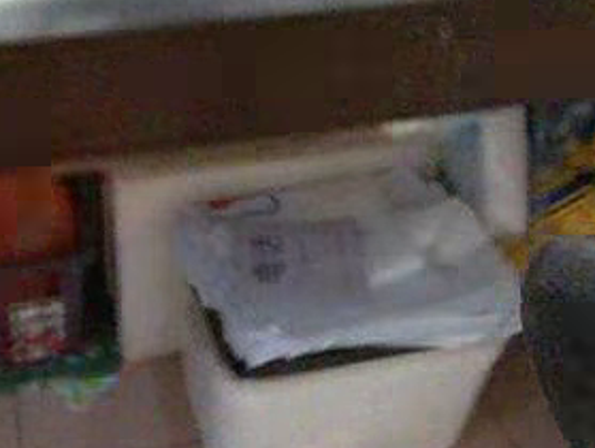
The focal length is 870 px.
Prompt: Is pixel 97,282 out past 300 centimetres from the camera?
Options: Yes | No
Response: No

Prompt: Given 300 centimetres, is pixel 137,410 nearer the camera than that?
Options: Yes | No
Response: Yes

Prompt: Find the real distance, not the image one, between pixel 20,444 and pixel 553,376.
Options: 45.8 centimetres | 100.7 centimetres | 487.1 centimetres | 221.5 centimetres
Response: 100.7 centimetres

